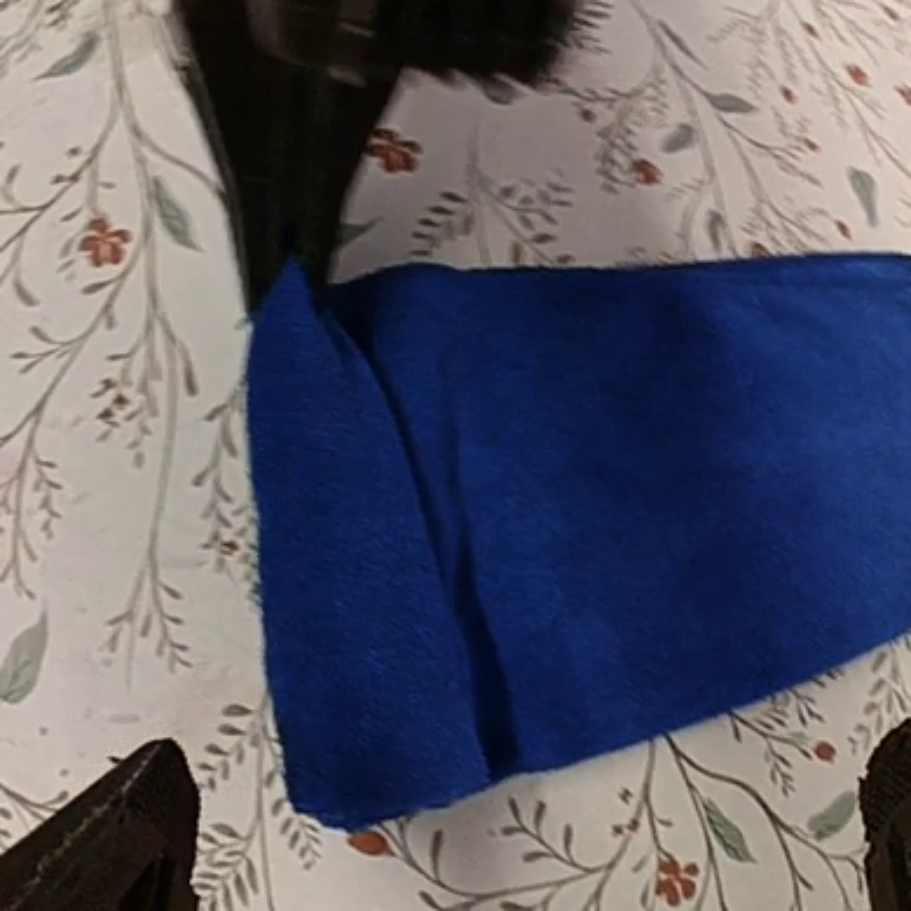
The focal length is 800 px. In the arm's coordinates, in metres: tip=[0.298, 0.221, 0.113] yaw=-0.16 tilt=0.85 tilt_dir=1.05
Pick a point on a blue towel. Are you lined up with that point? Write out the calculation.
Blue towel: pixel (581, 509)
Going straight down, the gripper lands at: (410, 739)
Error right in the picture ≈ 0.058 m
Error up in the picture ≈ 0.058 m
Picture right, in the arm's axes = (cos(yaw), sin(yaw)) = (cos(-0.16), sin(-0.16)) = (0.987, -0.159)
Picture up, in the arm's axes = (-sin(yaw), cos(yaw)) = (0.159, 0.987)
Move = error right × picture right + error up × picture up = 0.058 × (0.987, -0.159) + 0.058 × (0.159, 0.987) = (0.066, 0.048) m
Target = tip + move = (0.298, 0.221) + (0.066, 0.048) = (0.364, 0.269) m
Distance to move = √(0.066² + 0.048²) = 0.082 m
Lined up (within 0.02 m)? 0.082 ≥ 0.02, so no
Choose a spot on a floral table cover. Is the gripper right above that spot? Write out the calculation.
Floral table cover: pixel (15, 551)
Going straight down, the gripper lands at: (410, 739)
Error right in the picture ≈ -0.094 m
Error up in the picture ≈ 0.037 m
Picture right, in the arm's axes = (cos(yaw), sin(yaw)) = (cos(-0.16), sin(-0.16)) = (0.987, -0.159)
Picture up, in the arm's axes = (-sin(yaw), cos(yaw)) = (0.159, 0.987)
Move = error right × picture right + error up × picture up = -0.094 × (0.987, -0.159) + 0.037 × (0.159, 0.987) = (-0.087, 0.051) m
Target = tip + move = (0.298, 0.221) + (-0.087, 0.051) = (0.211, 0.272) m
Distance to move = √((-0.087)² + 0.051²) = 0.101 m
Lined up (within 0.02 m)? 0.101 ≥ 0.02, so no
